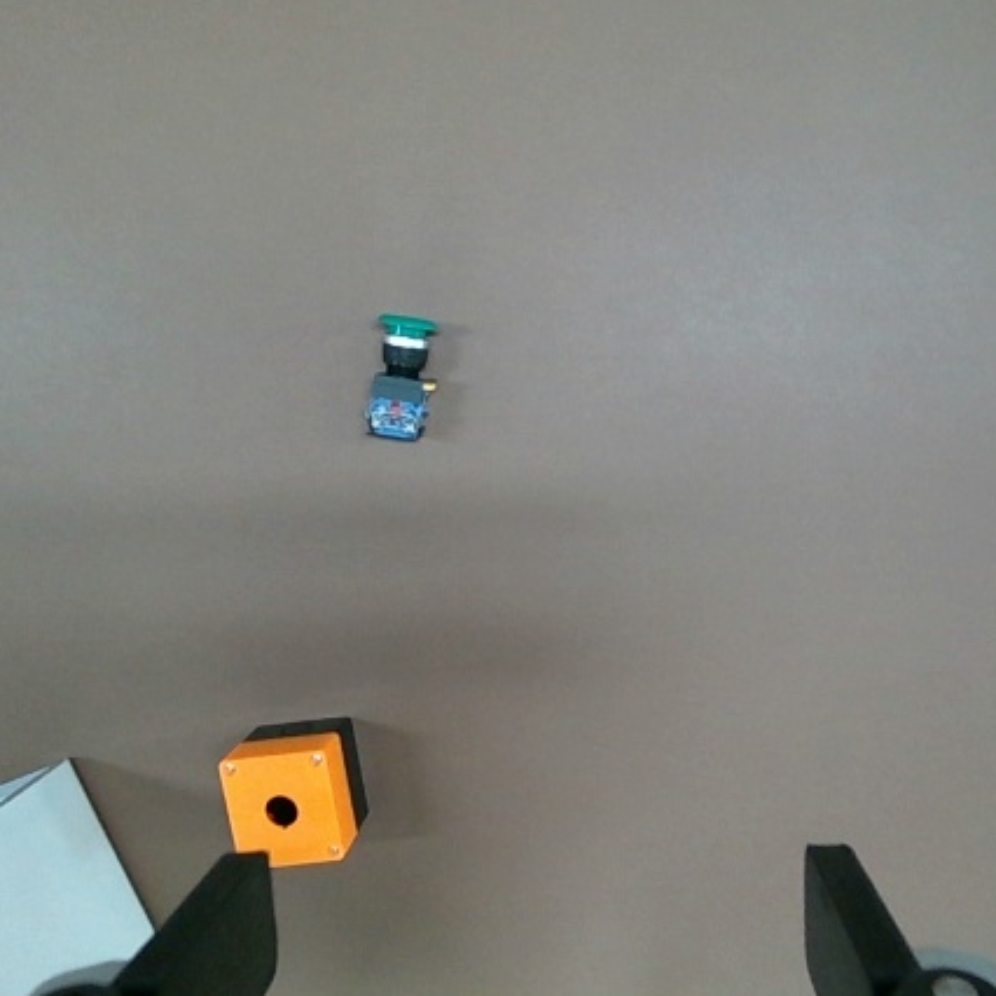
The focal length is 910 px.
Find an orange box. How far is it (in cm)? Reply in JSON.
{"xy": [291, 782], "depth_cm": 59.2}
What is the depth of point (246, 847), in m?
0.599
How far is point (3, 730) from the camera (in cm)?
65.5
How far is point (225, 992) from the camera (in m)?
0.131
